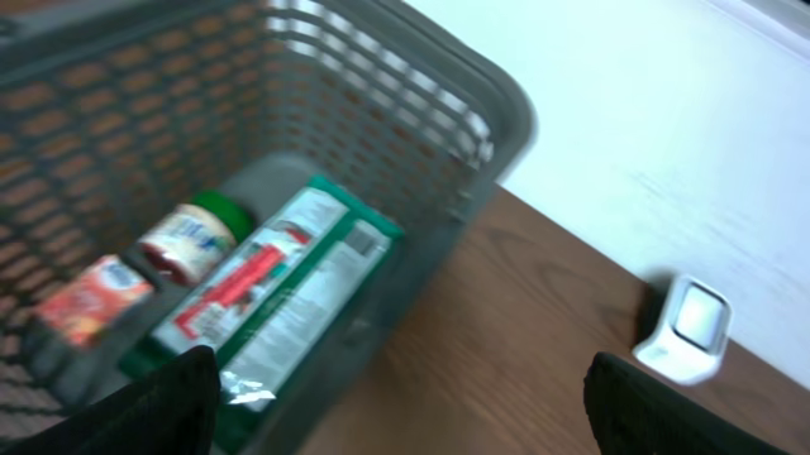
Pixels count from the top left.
Question: Depth reading at the round jar? No need to be exact.
Answer: 16 inches

Question: In this image, is the round jar narrower than 2 inches?
Answer: no

Question: Report the longest visible dimension of the round jar. No need to be exact.
Answer: 4 inches

